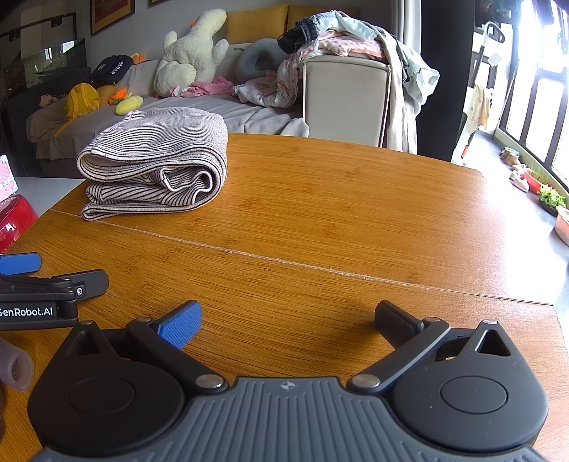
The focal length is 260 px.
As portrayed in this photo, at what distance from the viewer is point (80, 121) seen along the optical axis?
1126mm

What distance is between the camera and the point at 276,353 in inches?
5.29

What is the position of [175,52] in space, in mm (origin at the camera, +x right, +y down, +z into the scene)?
(-640, -1070, 1122)

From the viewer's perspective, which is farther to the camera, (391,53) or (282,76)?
(282,76)

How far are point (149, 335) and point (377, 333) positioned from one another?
0.120m

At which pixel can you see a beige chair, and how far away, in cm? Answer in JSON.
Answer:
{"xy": [345, 96], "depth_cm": 63.0}

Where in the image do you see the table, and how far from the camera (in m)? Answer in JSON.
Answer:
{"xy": [338, 220], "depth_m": 0.224}

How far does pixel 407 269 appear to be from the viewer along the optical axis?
180mm

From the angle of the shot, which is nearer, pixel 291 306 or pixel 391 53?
pixel 291 306

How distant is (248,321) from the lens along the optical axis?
149 mm

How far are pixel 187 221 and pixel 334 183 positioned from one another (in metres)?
0.153

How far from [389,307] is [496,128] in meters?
3.936

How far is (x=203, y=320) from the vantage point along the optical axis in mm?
149

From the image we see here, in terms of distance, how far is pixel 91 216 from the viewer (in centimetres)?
22.6

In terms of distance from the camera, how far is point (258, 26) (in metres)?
1.109

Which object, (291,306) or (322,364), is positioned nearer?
(322,364)

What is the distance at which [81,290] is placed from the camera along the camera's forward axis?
0.430ft

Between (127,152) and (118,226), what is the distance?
0.072 meters

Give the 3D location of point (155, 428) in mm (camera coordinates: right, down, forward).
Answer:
(-26, 37, 37)
